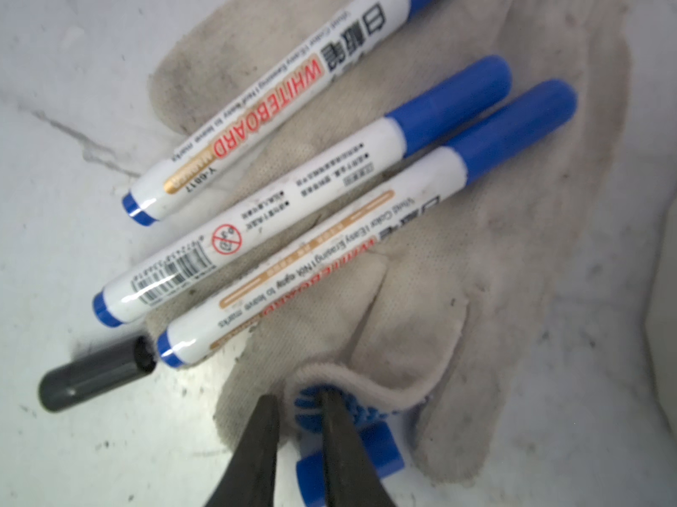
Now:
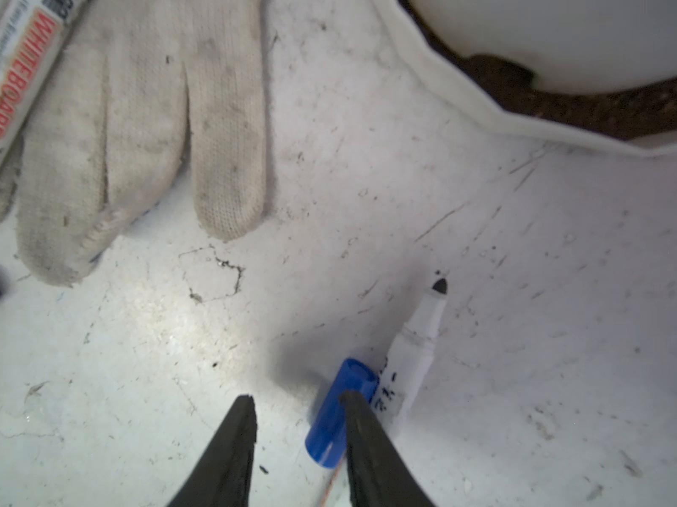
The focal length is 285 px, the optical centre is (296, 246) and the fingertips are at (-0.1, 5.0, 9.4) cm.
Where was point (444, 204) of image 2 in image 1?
out of view
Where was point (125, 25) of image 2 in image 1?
[421, 255]
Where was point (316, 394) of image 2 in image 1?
out of view
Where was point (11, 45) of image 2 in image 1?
[333, 256]
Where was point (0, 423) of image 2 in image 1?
out of view
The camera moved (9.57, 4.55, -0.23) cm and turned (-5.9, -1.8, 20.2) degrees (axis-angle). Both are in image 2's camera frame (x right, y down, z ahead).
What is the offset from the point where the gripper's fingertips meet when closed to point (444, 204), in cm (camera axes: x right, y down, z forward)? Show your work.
In image 1: out of view, so can't triangulate
Estimated depth ≈ 9.9 cm
Right of the camera ≈ 5.1 cm
Down from the camera ≈ -1.3 cm
From the fingertips = (right, down, depth) - fingertips = (5.1, -1.3, 9.9) - (-0.1, 5.0, 9.4) = (5.2, -6.3, 0.5) cm
Between the fingers? no
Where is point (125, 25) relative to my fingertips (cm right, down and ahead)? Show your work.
In image 1: (421, 255)
Lens distortion: small
With the camera's turn undone = (421, 255) rotated by (5.9, 1.8, -20.2) degrees = (423, 180)
Shift in x = 423 - 125 = 298 px
Pixels from centre = 423 - 296 = 127 px
Depth = (focal length × move right - pixels from centre × move ahead) / shift = (285 × 9.57 - 127 × (-0.23)) / 298 = (2727.45 - (-29.21)) / 298 = 2756.66 / 298 = 9.3 cm
Right of the camera ≈ -5.6 cm
Down from the camera ≈ -6.7 cm
From the fingertips = (right, down, depth) - fingertips = (-5.6, -6.7, 9.3) - (-0.1, 5.0, 9.4) = (-5.5, -11.7, -0.1) cm
Between the fingers? no
